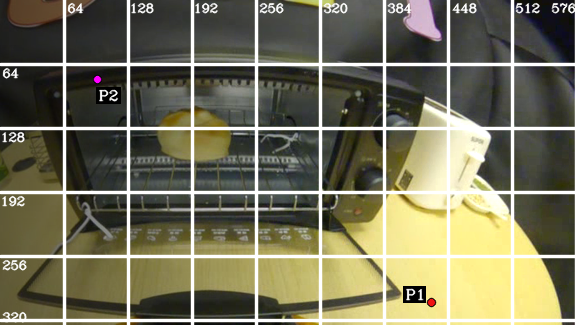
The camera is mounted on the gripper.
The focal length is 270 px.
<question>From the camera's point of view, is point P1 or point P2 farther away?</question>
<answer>point P1</answer>
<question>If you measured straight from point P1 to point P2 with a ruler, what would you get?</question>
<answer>~39.0 centimeters</answer>
